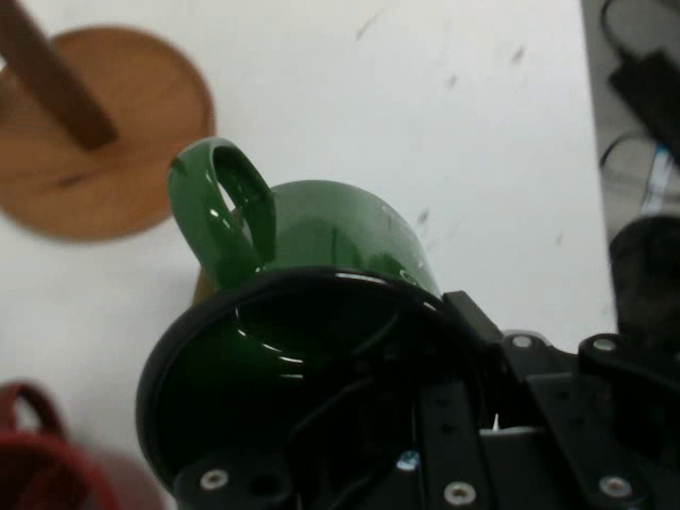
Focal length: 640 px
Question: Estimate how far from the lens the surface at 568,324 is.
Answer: Approx. 364 millimetres

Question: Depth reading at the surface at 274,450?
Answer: Approx. 118 millimetres

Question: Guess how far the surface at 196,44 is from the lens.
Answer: Approx. 435 millimetres

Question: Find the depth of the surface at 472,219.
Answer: Approx. 390 millimetres

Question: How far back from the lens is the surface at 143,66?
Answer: Approx. 421 millimetres

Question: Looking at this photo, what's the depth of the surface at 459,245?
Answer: Approx. 384 millimetres

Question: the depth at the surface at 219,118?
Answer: Approx. 416 millimetres

